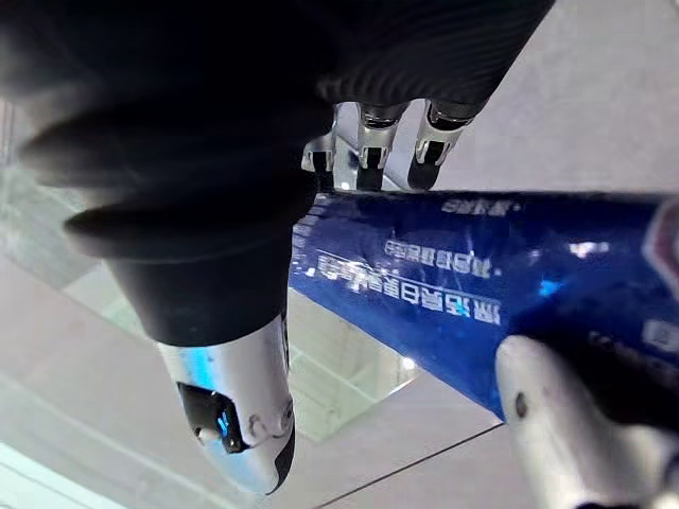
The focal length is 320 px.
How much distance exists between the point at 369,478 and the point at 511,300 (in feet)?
3.271

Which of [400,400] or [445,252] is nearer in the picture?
[445,252]

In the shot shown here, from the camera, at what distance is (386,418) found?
28.93 inches

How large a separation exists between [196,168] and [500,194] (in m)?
0.067

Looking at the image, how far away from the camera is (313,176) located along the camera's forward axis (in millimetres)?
71

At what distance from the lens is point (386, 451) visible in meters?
0.799

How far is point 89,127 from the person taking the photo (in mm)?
42

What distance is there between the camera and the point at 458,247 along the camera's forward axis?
0.078 meters

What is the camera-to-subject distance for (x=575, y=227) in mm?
60

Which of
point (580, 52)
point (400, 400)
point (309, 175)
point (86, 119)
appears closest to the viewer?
point (86, 119)

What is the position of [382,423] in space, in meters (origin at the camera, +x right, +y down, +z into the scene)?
(0.120, 0.370, 0.748)

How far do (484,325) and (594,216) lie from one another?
0.100 ft

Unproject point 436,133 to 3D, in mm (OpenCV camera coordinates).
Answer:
(45, -56, 135)

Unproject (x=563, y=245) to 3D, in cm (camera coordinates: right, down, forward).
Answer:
(4.4, -0.4, 6.0)

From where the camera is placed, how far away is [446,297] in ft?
0.267

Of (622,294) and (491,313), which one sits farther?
(491,313)

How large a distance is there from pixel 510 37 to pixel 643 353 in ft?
0.200

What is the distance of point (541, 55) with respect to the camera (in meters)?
0.338

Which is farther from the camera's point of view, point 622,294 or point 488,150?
point 488,150

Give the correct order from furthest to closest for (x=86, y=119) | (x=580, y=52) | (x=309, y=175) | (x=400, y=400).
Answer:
(x=400, y=400), (x=580, y=52), (x=309, y=175), (x=86, y=119)

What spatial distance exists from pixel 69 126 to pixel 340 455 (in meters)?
0.955

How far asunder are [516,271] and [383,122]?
0.369ft

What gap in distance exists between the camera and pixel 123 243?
48mm
